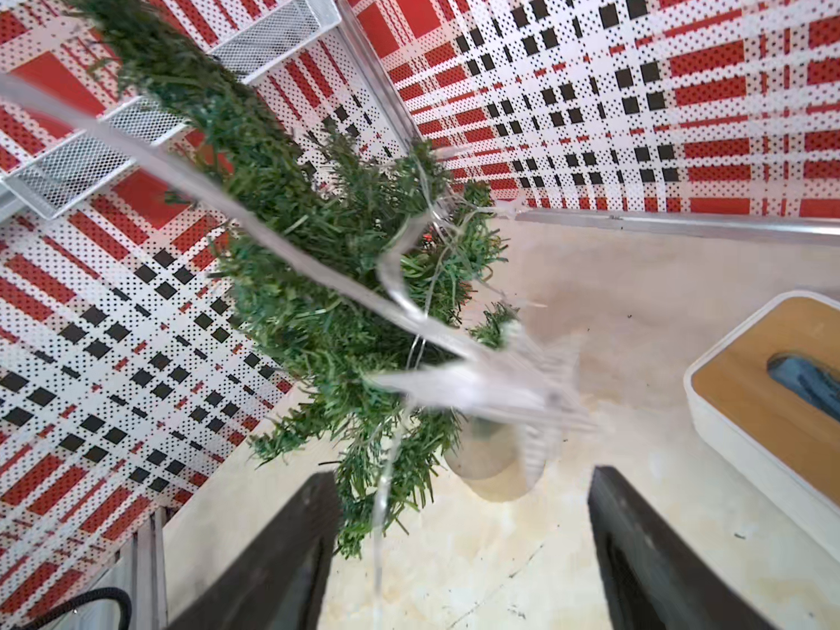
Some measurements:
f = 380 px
> The tree at column 325, row 339: still ahead of the fingertips after they advance 16 cm in the direction they face? Answer yes or no.
no
> Please report the left/right offset of the tree at column 325, row 339 from the gripper. Answer in cm. No need to be exact.
7 cm to the left
